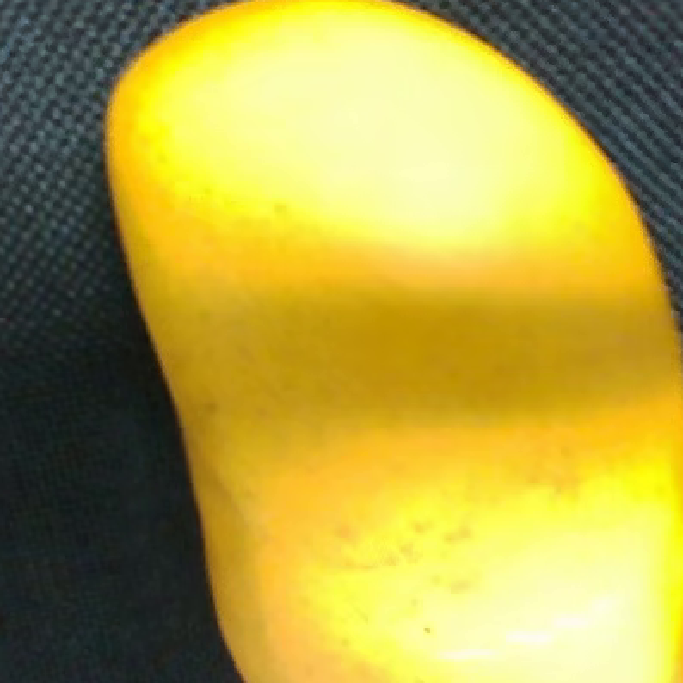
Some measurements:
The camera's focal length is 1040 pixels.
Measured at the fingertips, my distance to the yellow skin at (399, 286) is 3.7 centimetres.
